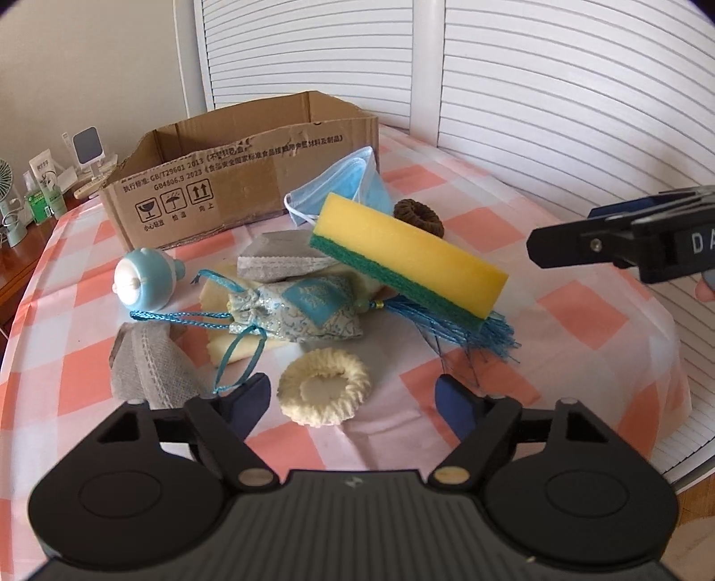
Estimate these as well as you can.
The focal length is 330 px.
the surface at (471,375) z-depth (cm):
17
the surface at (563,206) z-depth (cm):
39
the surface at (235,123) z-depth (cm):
42
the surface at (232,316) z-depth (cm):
19
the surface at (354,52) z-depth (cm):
48
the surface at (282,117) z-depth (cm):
44
